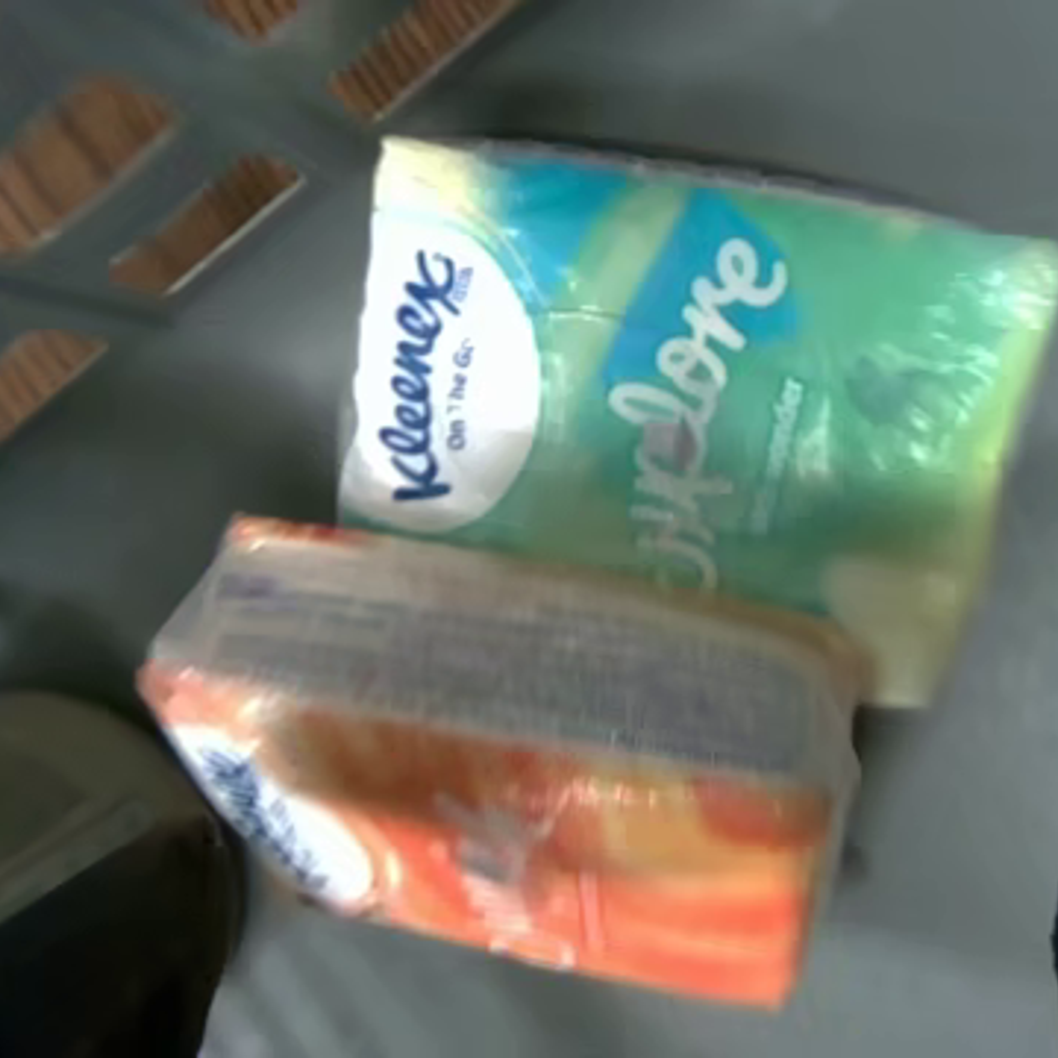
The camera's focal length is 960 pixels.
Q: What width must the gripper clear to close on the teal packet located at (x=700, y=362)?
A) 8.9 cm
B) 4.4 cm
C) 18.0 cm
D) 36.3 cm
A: B)
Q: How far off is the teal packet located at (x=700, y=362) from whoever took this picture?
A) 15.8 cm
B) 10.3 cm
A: B)
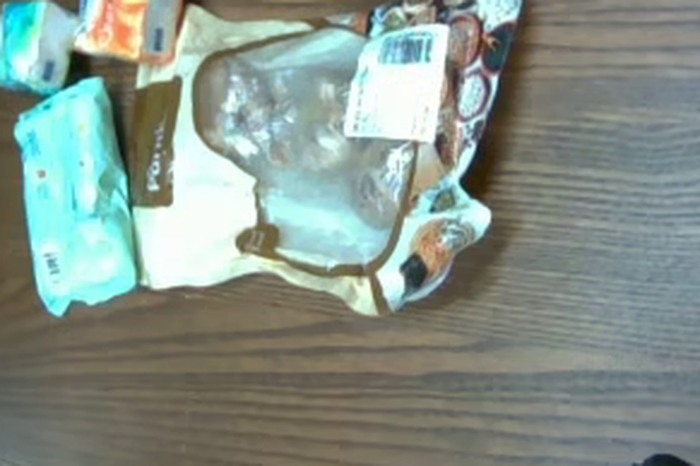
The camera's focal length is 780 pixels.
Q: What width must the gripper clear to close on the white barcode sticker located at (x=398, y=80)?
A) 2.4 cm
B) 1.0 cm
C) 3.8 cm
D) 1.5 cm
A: C)
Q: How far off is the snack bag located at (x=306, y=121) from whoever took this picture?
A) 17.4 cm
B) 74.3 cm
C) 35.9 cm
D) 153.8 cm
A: C)
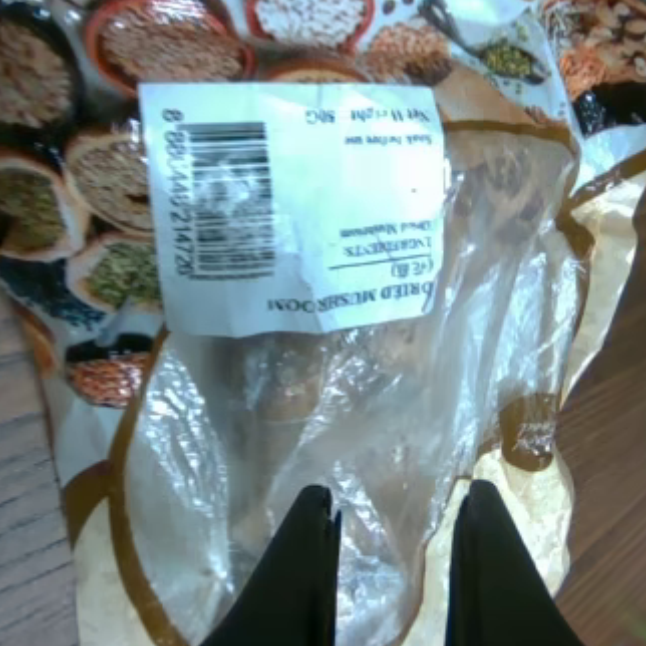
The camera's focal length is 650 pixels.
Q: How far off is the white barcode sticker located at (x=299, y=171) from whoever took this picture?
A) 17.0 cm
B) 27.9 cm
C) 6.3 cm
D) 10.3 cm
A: D)
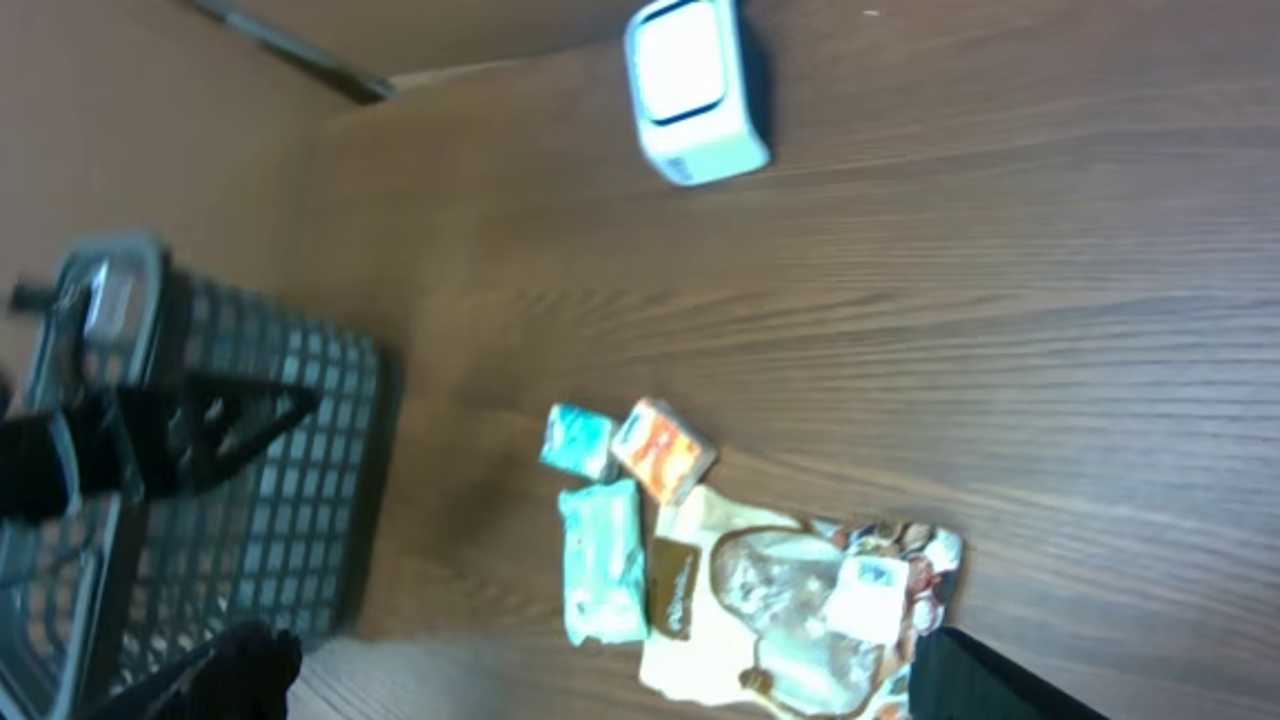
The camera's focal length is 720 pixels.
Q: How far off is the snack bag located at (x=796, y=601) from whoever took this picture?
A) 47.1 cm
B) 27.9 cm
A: A)
